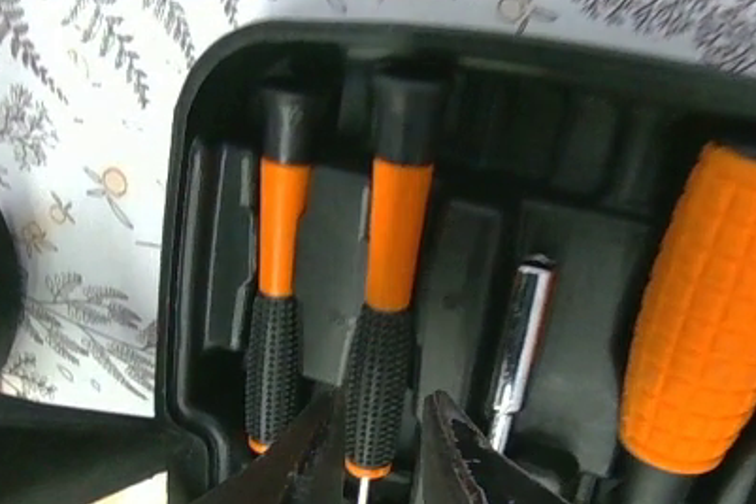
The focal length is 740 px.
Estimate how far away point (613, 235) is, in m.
0.148
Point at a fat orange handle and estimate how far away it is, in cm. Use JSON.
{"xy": [745, 248], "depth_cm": 12.1}
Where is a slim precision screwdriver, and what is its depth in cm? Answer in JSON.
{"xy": [410, 97], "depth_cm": 13.7}
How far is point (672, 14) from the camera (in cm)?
14.4
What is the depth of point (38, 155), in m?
0.222
